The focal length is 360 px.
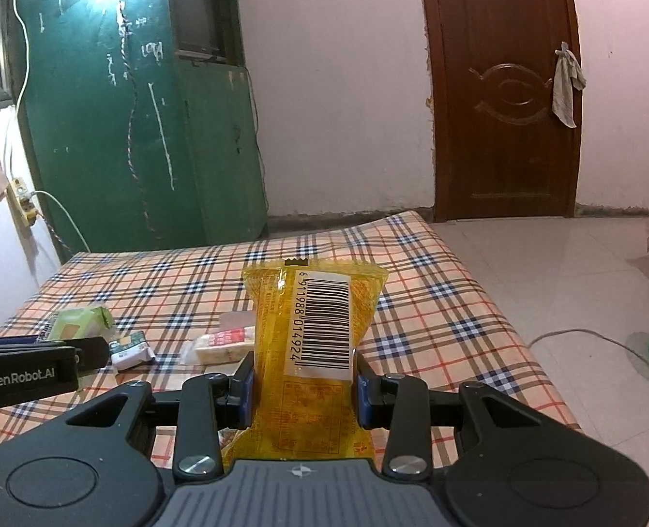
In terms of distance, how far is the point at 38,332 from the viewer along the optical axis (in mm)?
465

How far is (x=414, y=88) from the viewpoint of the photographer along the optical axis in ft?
4.975

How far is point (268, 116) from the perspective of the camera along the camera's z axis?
1.554 meters

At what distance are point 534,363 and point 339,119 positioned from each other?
147.0cm

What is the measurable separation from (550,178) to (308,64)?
1.436 m

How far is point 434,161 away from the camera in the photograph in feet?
5.506

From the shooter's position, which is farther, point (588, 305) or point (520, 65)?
point (520, 65)

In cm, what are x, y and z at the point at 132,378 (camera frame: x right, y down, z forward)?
(-23.9, 14.4, 38.7)

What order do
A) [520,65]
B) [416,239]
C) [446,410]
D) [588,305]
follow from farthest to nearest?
[520,65], [588,305], [416,239], [446,410]

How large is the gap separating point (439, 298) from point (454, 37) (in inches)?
59.71

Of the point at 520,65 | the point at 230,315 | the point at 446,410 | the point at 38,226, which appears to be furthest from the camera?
the point at 520,65

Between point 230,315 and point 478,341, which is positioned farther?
point 230,315

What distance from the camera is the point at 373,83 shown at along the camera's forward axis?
150.8cm

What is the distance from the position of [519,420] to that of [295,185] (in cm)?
171.1

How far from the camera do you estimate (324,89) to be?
59.50 inches

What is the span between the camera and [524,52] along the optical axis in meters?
1.393

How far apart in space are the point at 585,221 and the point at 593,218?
10.9 cm

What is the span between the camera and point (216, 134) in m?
1.044

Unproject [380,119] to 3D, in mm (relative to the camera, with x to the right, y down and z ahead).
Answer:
(270, -679, 1588)

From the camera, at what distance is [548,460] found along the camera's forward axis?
0.050 meters

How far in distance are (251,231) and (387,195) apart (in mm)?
718

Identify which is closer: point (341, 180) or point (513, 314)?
point (513, 314)

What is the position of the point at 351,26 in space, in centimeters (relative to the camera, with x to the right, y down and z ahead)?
(13.6, -108.1, 137.7)
